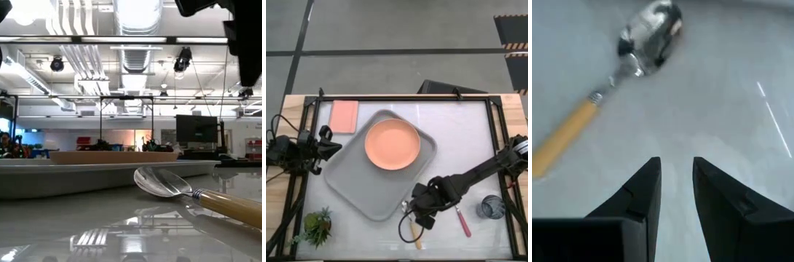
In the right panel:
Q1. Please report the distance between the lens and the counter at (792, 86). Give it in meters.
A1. Approx. 0.181 m.

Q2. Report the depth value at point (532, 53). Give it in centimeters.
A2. Approx. 20.3 cm.

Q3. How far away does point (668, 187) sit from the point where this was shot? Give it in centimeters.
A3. Approx. 21.1 cm.

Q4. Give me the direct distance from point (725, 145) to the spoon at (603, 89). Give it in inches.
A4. Approx. 4.4 in.

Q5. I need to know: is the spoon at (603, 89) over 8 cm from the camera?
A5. Yes.

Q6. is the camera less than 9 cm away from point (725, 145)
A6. No.

